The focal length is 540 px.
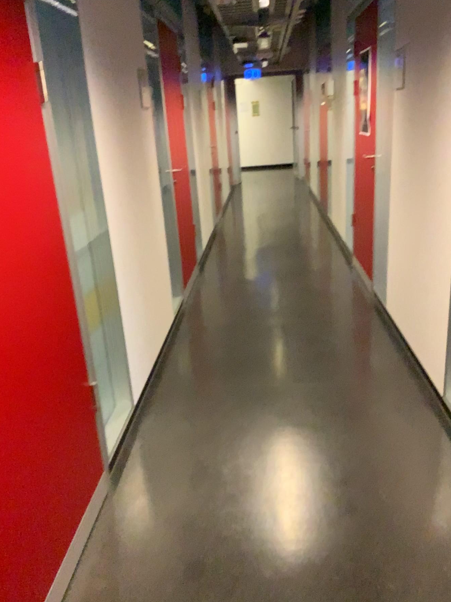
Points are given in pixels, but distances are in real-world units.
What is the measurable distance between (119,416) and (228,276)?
2.52 metres

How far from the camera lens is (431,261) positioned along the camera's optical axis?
2.55 meters

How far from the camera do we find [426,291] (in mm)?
2631

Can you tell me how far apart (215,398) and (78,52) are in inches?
69.4

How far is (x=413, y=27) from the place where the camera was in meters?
2.90

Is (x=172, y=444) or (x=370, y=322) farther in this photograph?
(x=370, y=322)

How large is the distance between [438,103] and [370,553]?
1.87m

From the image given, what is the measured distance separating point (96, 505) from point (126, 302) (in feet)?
3.16

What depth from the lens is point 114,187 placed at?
257 centimetres

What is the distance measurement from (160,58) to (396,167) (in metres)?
1.81

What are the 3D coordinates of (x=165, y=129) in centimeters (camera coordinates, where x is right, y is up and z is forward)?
(-44, 125, 395)

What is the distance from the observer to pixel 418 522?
1.94 meters

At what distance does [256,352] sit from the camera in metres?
3.42

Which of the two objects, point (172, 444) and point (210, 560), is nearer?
point (210, 560)

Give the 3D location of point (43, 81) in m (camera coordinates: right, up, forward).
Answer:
(-0.58, 0.70, 1.73)

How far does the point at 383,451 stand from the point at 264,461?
1.71 feet

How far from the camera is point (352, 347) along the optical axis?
3.38 metres

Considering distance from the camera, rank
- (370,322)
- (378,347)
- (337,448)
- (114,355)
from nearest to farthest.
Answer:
(337,448) → (114,355) → (378,347) → (370,322)

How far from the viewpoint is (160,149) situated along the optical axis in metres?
3.88

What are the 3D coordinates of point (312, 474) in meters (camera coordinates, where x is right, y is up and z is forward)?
(0.36, -0.72, 2.24)

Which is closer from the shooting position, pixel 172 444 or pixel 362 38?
pixel 172 444

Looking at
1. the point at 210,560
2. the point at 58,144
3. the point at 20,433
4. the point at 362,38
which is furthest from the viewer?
the point at 362,38

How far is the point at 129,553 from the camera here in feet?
6.24
